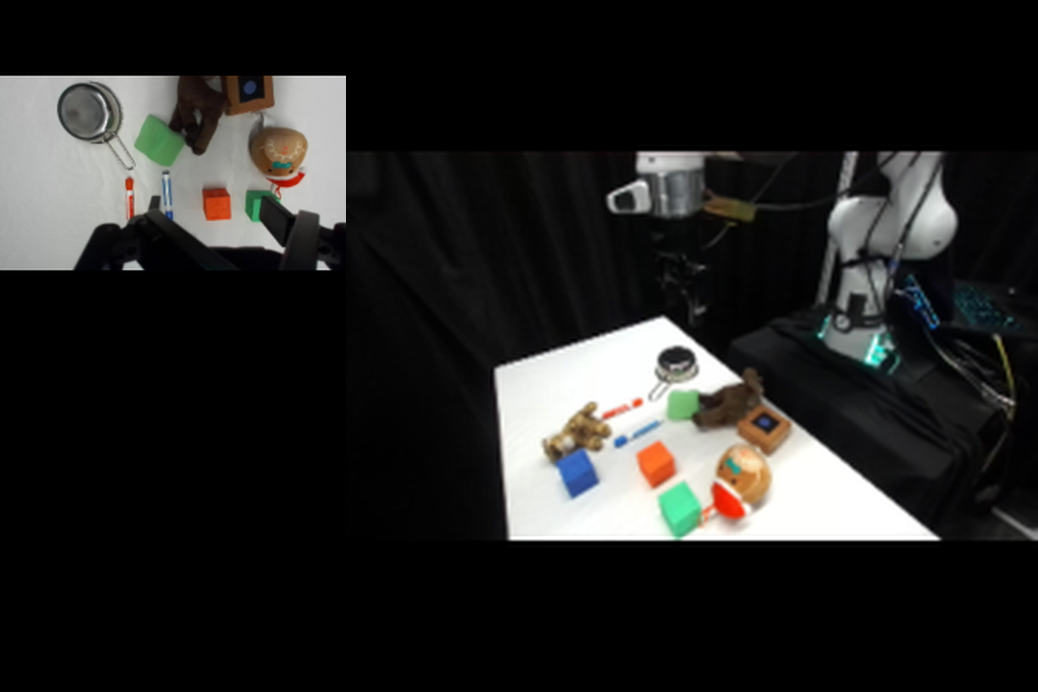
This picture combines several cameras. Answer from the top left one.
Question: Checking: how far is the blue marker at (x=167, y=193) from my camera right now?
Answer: Roughly 45.4 centimeters.

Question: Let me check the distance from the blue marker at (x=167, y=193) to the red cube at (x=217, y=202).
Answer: Roughly 11.8 centimeters.

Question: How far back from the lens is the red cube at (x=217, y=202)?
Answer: Roughly 42.3 centimeters.

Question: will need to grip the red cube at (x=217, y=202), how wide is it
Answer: Roughly 5.9 centimeters.

